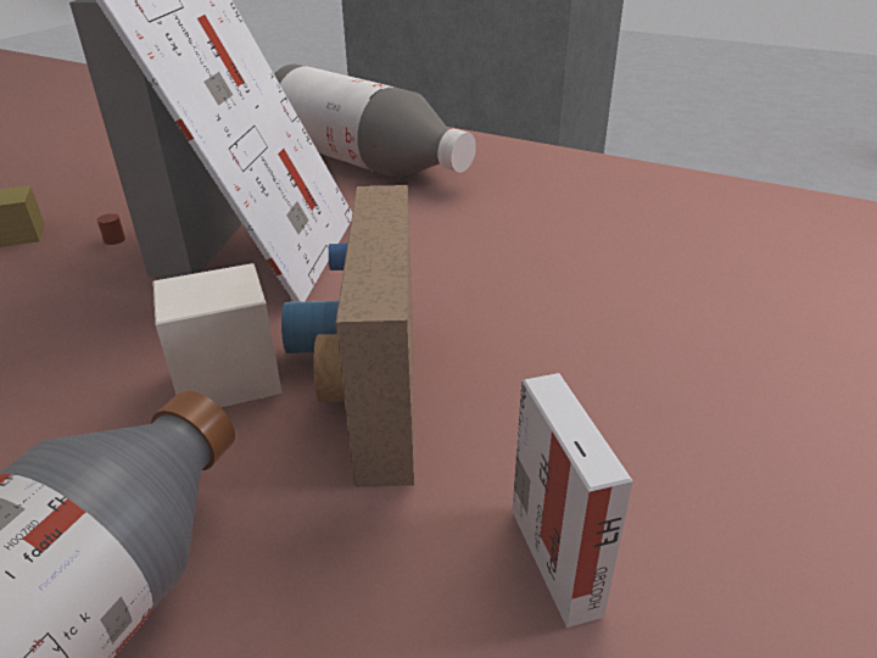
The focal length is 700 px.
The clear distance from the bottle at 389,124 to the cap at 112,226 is 171 mm.
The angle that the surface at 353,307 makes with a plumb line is 90°.
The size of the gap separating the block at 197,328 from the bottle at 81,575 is 37 mm.
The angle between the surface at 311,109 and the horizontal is 65°.
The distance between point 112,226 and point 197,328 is 211 mm.
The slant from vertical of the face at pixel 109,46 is 0°.
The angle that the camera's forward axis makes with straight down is 55°.
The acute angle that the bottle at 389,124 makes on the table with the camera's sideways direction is 40°.
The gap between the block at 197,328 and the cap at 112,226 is 166 mm.
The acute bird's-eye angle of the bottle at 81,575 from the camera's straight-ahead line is 24°.
